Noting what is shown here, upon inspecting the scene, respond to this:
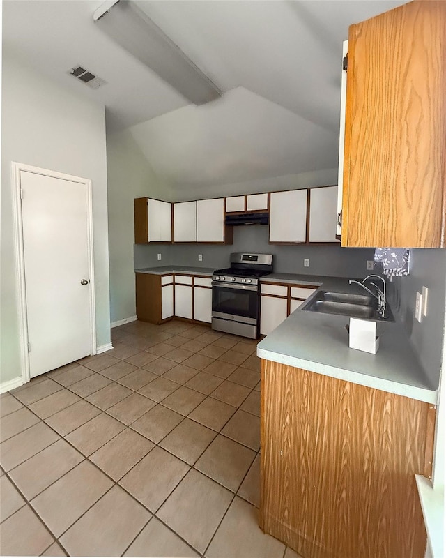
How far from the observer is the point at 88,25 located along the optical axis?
1.95 m

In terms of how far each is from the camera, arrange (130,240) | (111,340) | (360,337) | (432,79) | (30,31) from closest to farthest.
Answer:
(432,79), (360,337), (30,31), (111,340), (130,240)

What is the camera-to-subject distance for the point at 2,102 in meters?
2.14

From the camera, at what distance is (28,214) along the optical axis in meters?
2.40

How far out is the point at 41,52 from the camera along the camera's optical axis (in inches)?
85.9

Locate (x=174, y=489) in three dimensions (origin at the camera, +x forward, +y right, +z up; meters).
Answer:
(1.40, -0.27, -1.19)

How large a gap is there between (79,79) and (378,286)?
395 centimetres

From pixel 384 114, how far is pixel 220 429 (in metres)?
2.06

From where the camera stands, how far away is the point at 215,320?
3.94 meters

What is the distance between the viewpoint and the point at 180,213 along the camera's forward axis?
15.1ft

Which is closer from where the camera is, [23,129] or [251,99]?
[23,129]

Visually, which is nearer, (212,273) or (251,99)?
(251,99)

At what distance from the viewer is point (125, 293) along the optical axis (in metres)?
4.29

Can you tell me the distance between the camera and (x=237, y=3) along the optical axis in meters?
1.54

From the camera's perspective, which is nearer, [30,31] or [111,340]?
[30,31]

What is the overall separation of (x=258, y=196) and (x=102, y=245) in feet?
7.55

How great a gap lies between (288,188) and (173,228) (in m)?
2.19

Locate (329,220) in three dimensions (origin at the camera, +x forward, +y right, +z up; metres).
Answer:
(3.27, 1.40, 0.78)

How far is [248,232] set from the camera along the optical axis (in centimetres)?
425

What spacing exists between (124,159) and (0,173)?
7.16ft

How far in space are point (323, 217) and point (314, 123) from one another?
113 cm

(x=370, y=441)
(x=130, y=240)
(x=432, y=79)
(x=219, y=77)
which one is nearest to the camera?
(x=432, y=79)

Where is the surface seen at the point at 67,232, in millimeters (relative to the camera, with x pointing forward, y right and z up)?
(2713, -1704, 507)
